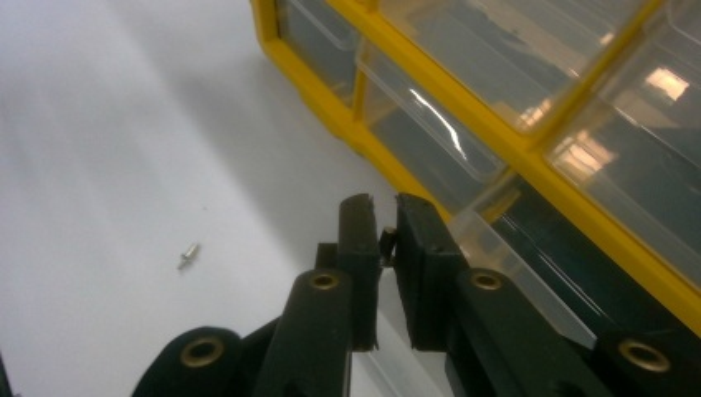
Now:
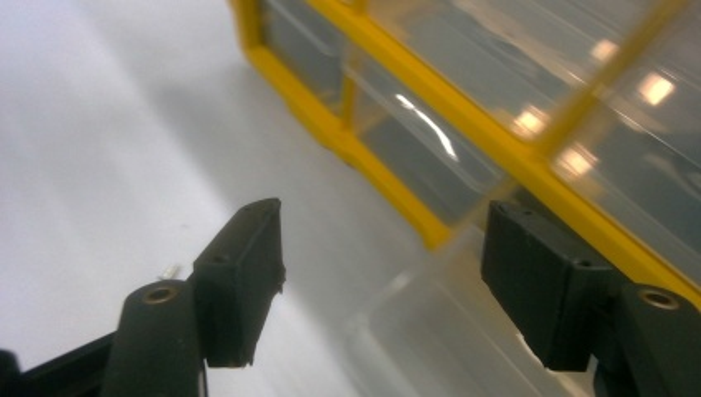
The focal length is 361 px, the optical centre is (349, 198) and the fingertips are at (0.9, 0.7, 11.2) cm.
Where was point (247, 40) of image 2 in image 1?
[264, 33]
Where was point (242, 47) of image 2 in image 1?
[259, 39]
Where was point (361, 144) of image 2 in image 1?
[371, 135]
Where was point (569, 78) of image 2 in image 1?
[567, 74]
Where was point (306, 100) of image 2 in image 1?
[320, 91]
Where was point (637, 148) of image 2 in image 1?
[632, 142]
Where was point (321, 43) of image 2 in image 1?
[335, 38]
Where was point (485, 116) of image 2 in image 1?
[486, 109]
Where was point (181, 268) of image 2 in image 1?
[201, 247]
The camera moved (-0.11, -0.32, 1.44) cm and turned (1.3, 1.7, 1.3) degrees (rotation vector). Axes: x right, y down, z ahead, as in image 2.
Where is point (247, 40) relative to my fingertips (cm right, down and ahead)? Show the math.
In image 1: (264, 33)
Lens distortion: small
Corrected for the turn = (264, 33) rotated by (-1.3, -1.7, -1.3) degrees = (250, 44)
Shift in y = 44 − 40 = 4 px, too small to triangulate
Estimated depth ≈ 31.1 cm
Right of the camera = (x − centre x) × depth / focal length = (247 − 349) × 31.1 / 361 = -8.8 cm
Down from the camera = (y − centre y) × depth / focal length = (40 − 198) × 31.1 / 361 = -13.6 cm
From the fingertips = (right, down, depth) − fingertips = (-8.8, -13.6, 31.1) − (0.9, 0.7, 11.2) = (-9.7, -14.3, 19.9) cm
Between the fingers? no
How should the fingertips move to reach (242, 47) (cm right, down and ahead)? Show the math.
In image 1: (259, 39)
Lens distortion: small
Corrected for the turn = (259, 39) rotated by (-1.3, -1.7, -1.3) degrees = (245, 50)
Shift in x = 245 − 242 = 3 px, too small to triangulate
Estimated depth ≈ 31.8 cm
Right of the camera ≈ -9.6 cm
Down from the camera ≈ -13.4 cm
From the fingertips = (right, down, depth) − fingertips = (-9.6, -13.4, 31.8) − (0.9, 0.7, 11.2) = (-10.5, -14.1, 20.6) cm
Between the fingers? no
